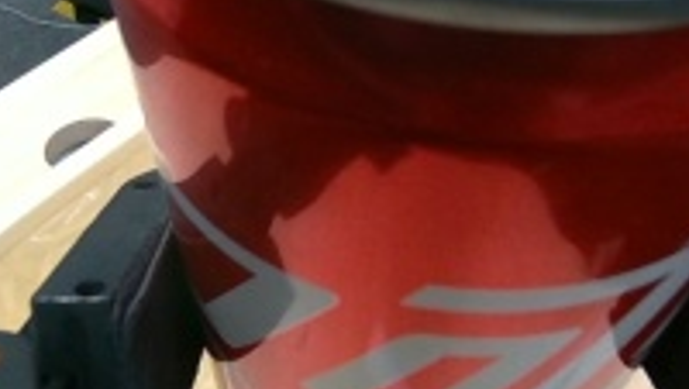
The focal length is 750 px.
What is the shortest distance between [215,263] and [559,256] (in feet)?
0.103

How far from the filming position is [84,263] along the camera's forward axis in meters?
0.079

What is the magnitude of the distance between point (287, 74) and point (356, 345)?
2.8cm

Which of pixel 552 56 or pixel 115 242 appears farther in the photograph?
pixel 115 242

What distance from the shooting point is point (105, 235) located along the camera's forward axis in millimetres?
85

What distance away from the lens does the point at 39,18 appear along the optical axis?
164.0 centimetres

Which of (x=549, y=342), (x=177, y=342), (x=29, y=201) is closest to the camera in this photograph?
(x=549, y=342)

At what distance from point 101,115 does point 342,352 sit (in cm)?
44.9

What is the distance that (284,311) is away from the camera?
67 mm

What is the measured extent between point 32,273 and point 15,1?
64.54 inches

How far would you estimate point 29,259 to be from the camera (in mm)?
237

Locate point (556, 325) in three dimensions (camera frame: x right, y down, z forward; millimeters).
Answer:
(18, 11, 62)

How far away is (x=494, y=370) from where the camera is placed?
0.216ft

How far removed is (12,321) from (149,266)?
180 millimetres

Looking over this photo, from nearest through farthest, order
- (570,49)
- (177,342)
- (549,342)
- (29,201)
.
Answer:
(570,49) < (549,342) < (177,342) < (29,201)

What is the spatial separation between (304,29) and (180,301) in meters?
0.051

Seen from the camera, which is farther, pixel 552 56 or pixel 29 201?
pixel 29 201

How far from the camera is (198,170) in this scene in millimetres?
60

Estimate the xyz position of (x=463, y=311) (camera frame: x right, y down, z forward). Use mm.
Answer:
(9, 9, 60)

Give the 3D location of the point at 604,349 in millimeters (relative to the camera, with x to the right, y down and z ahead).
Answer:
(24, 14, 69)

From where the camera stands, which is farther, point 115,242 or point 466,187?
point 115,242

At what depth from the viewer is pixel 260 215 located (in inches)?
2.31

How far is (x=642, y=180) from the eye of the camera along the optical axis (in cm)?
5.0
